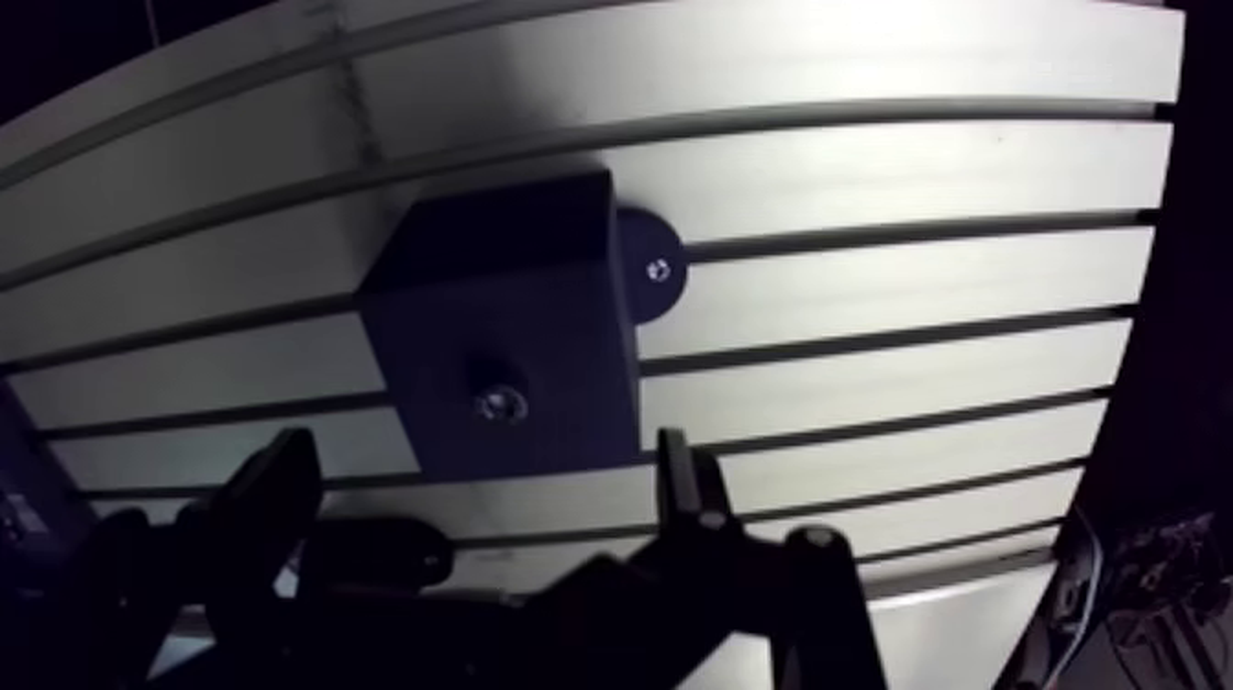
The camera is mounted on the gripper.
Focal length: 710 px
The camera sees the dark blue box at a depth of eight inches.
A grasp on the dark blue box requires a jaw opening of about three inches.
